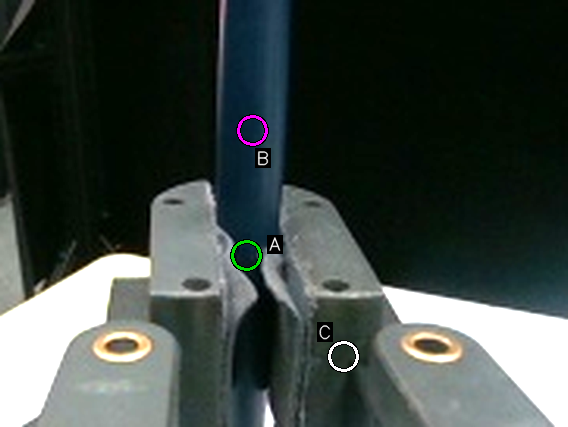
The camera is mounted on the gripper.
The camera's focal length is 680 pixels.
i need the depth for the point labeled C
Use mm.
84

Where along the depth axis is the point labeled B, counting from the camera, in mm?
97

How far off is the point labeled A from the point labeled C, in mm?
24

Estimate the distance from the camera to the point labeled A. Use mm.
101

